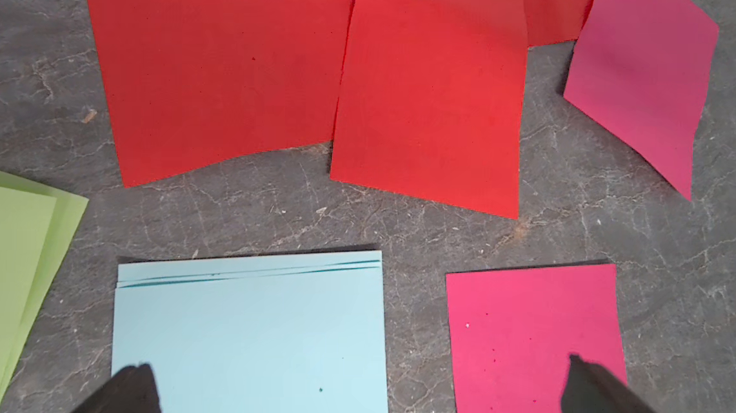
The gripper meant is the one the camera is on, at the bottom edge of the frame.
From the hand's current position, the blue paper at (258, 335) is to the left.
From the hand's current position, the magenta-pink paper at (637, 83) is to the right.
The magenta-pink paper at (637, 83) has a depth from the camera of 0.389 m.
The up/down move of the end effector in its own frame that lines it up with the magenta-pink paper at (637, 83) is 0.037 m down.
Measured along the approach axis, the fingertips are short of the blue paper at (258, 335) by 0.111 m.
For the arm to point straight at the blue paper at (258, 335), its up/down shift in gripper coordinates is 0.108 m down.
